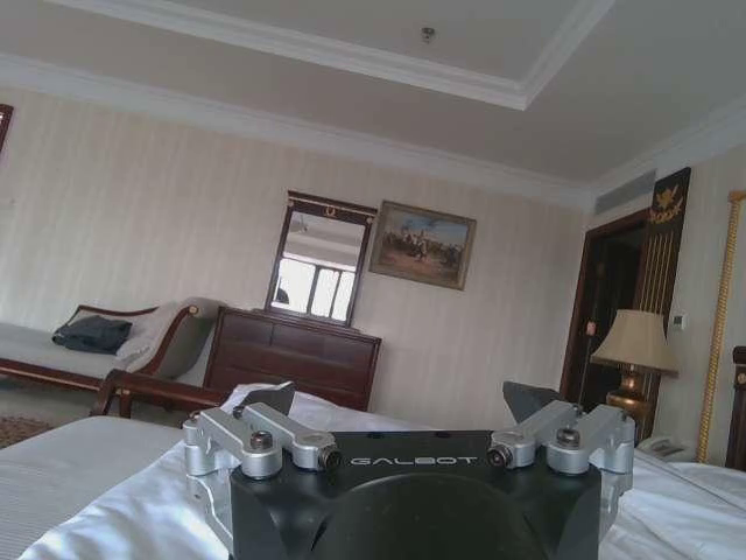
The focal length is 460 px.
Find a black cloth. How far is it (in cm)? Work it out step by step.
Position in the image: (99, 335)
Edges: (89, 351), (94, 315)
Span in the image = sqrt((94 - 89)**2 + (351 - 315)**2) = 36 px
True span ~ 24.9 cm
Depth = focal length * true span / span in the image = 460 * 24.9 / 36 = 318.2 cm
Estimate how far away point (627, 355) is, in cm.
239.9
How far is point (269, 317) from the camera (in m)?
3.177
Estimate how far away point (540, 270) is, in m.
3.823
